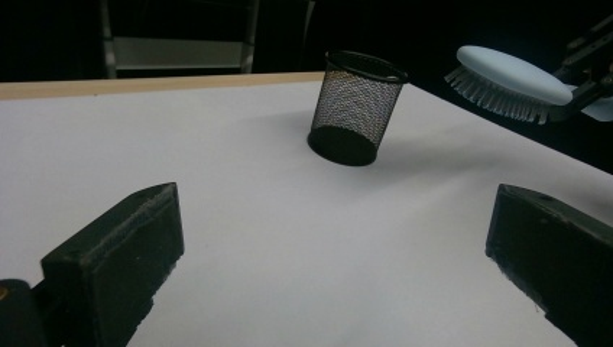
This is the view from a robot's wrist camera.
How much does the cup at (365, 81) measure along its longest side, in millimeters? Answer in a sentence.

The longest visible dimension of the cup at (365, 81) is 125 mm.

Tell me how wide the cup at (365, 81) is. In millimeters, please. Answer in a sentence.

The physical width of the cup at (365, 81) comes out to 76 mm.

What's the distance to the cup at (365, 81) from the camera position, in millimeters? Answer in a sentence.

The distance between the lens and the cup at (365, 81) is 289 mm.

